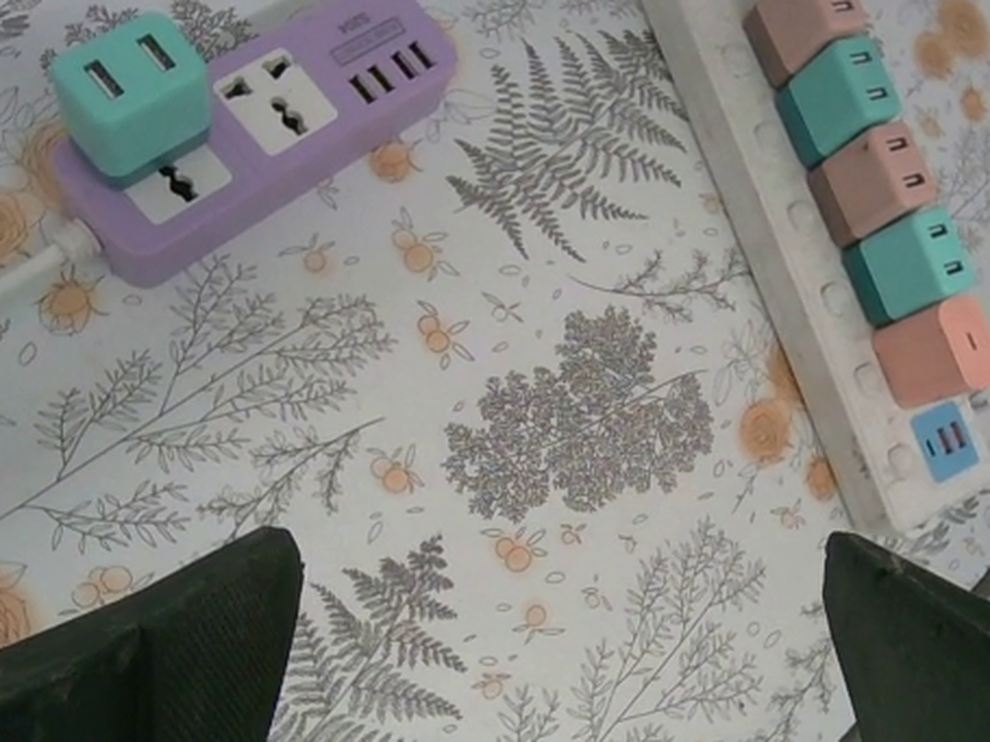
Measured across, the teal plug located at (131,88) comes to 1.8 inches.
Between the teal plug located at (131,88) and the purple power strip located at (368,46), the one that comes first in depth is the teal plug.
